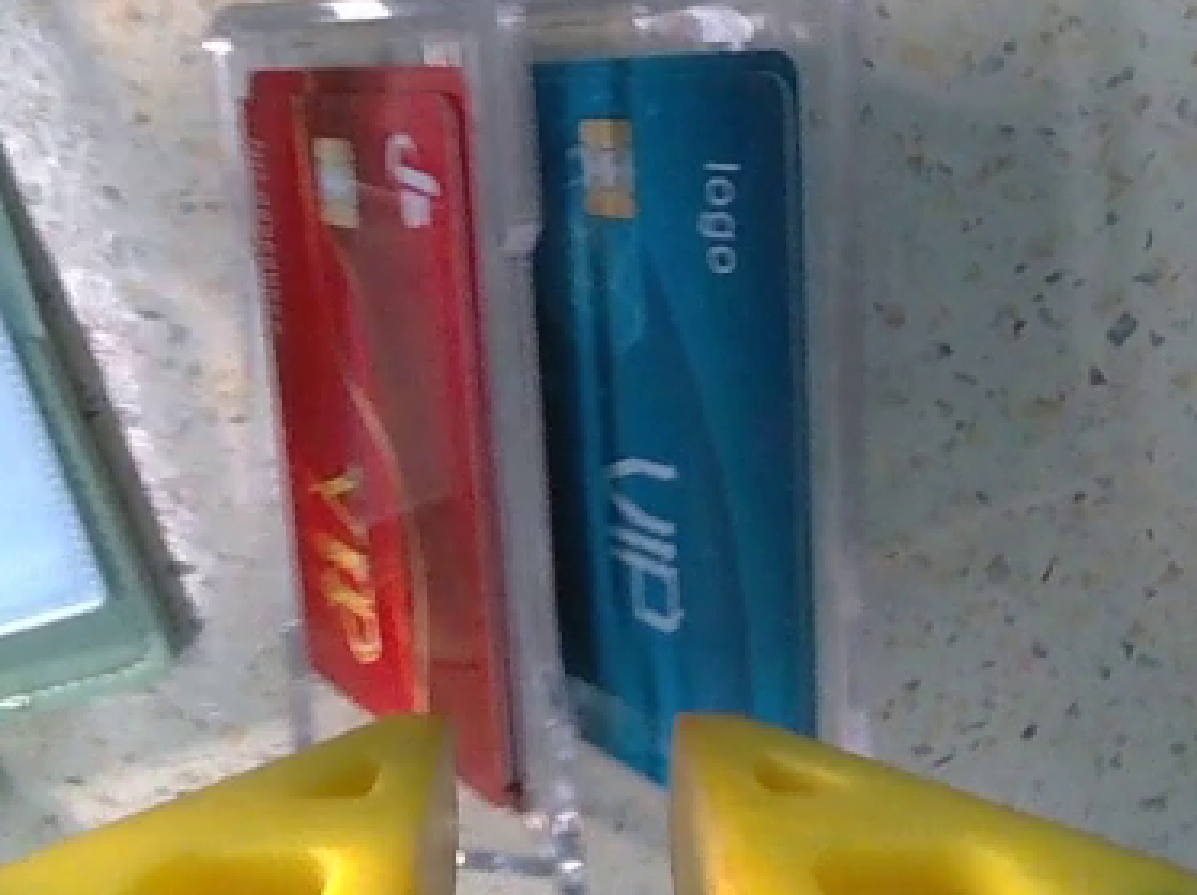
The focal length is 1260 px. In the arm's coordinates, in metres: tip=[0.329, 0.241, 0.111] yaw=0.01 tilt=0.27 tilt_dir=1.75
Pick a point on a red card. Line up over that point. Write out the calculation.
Red card: pixel (377, 396)
Spot straight below the gripper: (582, 522)
Offset right in the picture ~ -0.025 m
Offset up in the picture ~ 0.013 m
Picture right, in the arm's axes = (cos(yaw), sin(yaw)) = (cos(0.01), sin(0.01)) = (1.000, 0.010)
Picture up, in the arm's axes = (-sin(yaw), cos(yaw)) = (-0.010, 1.000)
Move = offset right * picture right + offset up * picture up = -0.025 * (1.000, 0.010) + 0.013 * (-0.010, 1.000) = (-0.025, 0.013) m
New position = tip + move = (0.329, 0.241) + (-0.025, 0.013) = (0.304, 0.254) m
Length of the move = sqrt((-0.025)**2 + 0.013**2) = 0.028 m
Lined up to begin with (within 0.02 m)? 0.028 >= 0.02, so no
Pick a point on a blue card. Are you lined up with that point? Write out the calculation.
Blue card: pixel (685, 396)
Spot straight below the gripper: (582, 522)
Offset right in the picture ~ 0.011 m
Offset up in the picture ~ 0.017 m
Picture right, in the arm's axes = (cos(yaw), sin(yaw)) = (cos(0.01), sin(0.01)) = (1.000, 0.010)
Picture up, in the arm's axes = (-sin(yaw), cos(yaw)) = (-0.010, 1.000)
Move = offset right * picture right + offset up * picture up = 0.011 * (1.000, 0.010) + 0.017 * (-0.010, 1.000) = (0.011, 0.017) m
New position = tip + move = (0.329, 0.241) + (0.011, 0.017) = (0.340, 0.258) m
Length of the move = sqrt(0.011**2 + 0.017**2) = 0.02025 m
Lined up (within 0.02 m)? 0.02025 >= 0.02, so no
